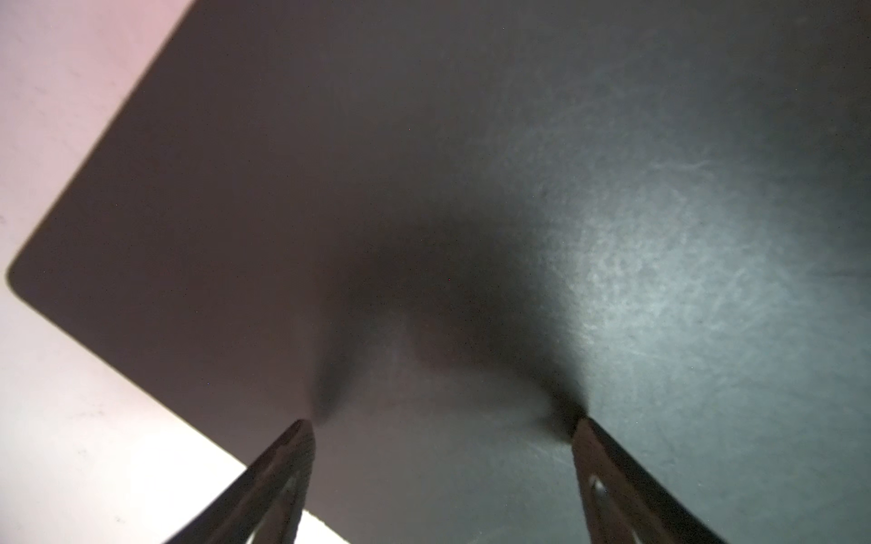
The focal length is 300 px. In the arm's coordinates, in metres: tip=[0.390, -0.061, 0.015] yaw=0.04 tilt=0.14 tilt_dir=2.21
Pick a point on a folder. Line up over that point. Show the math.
Folder: pixel (471, 141)
Spot straight below the gripper: (436, 424)
Gap right in the picture ≈ 0.008 m
Gap up in the picture ≈ 0.082 m
Picture right, in the arm's axes = (cos(yaw), sin(yaw)) = (cos(0.04), sin(0.04)) = (0.999, 0.040)
Picture up, in the arm's axes = (-sin(yaw), cos(yaw)) = (-0.040, 0.999)
Move = gap right × picture right + gap up × picture up = 0.008 × (0.999, 0.040) + 0.082 × (-0.040, 0.999) = (0.005, 0.082) m
Goal = tip + move = (0.390, -0.061) + (0.005, 0.082) = (0.395, 0.021) m
Distance to move = √(0.005² + 0.082²) = 0.082 m
Lined up before moving (within 0.02 m)? 0.082 ≥ 0.02, so no
